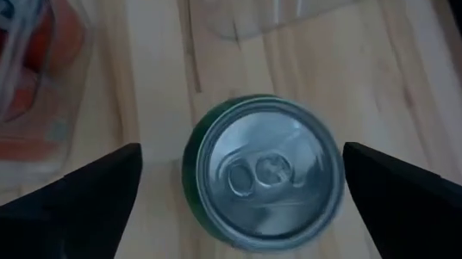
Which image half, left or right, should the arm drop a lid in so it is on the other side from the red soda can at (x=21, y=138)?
right
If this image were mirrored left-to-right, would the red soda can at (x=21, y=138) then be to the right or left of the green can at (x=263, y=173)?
right
